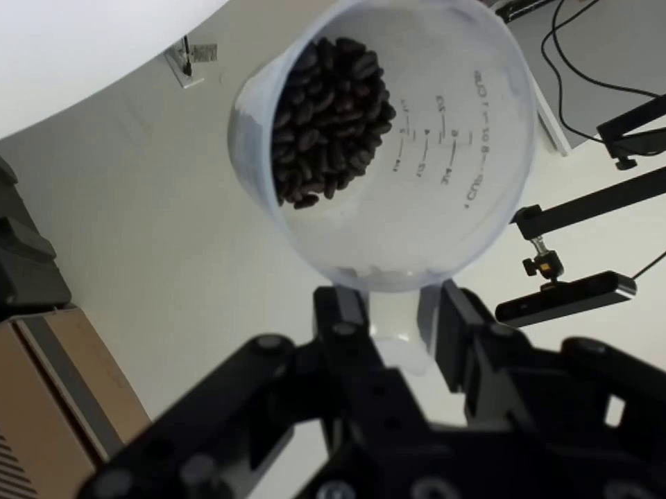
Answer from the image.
Question: distance from camera to the spot at pixel <218, 278>? Tell me briefly.
Answer: 1298 millimeters, roughly.

Question: Would the spot at pixel <282, 418> be farther from the viewpoint than the spot at pixel <512, 64>? (Y/N)
Answer: N.

Question: Which is nearer to us in this shot, the spot at pixel <490, 186> or the spot at pixel <49, 170>? Tell me briefly.
Answer: The spot at pixel <490, 186>, by the look of it.

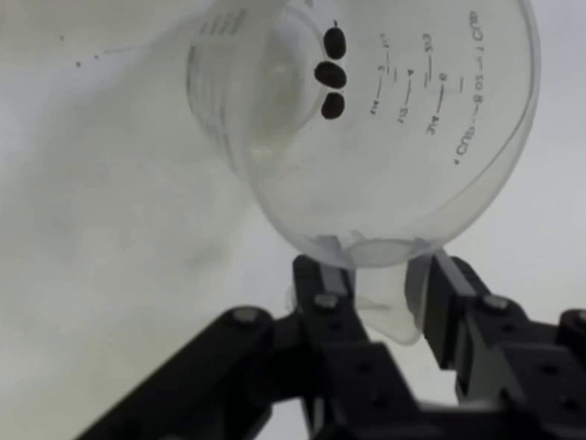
Question: distance from camera to the spot at pixel <528, 146>? Tell me briefly.
Answer: 297 millimeters, roughly.

Question: Would the spot at pixel <456, 281> be farther from the viewpoint than the jug at <394, 171>? (Y/N)
Answer: N.

Question: Which is nearer to us in this shot, the spot at pixel <155, 327> or the spot at pixel <56, 126>? Tell me briefly.
Answer: The spot at pixel <56, 126>, by the look of it.

